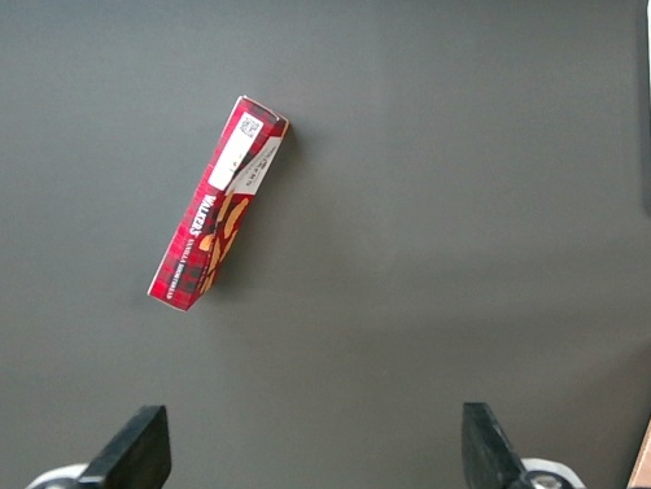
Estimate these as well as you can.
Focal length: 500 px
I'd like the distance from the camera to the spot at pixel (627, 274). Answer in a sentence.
The spot at pixel (627, 274) is at a depth of 568 mm.

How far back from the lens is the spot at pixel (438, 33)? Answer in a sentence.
In this image, the depth of the spot at pixel (438, 33) is roughly 532 mm.

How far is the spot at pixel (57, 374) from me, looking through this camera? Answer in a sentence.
Seen from the camera, the spot at pixel (57, 374) lies at a depth of 615 mm.

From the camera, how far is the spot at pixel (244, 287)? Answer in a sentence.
Relative to the camera, the spot at pixel (244, 287) sits at a depth of 591 mm.

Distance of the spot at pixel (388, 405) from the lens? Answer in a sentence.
The distance between the lens and the spot at pixel (388, 405) is 610 mm.

